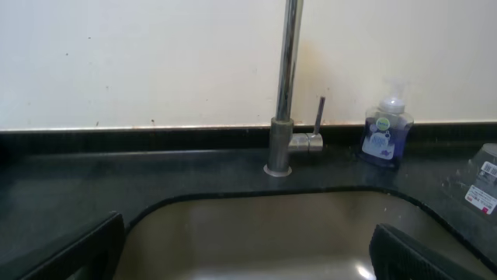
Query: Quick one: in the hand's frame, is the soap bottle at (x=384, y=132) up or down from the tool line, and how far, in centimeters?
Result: Move the gripper 12.4 centimeters down.
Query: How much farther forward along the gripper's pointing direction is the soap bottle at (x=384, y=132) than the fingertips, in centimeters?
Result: The soap bottle at (x=384, y=132): 34.4 centimeters.
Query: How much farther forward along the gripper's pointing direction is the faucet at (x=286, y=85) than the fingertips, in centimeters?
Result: The faucet at (x=286, y=85): 30.9 centimeters.
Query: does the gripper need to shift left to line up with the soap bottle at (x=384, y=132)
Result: No.
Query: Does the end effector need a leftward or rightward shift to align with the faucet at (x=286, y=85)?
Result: Right, as far as I can tell.
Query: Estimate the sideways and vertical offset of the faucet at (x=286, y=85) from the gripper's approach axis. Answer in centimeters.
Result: Move the gripper 5.2 centimeters right and 3.0 centimeters down.
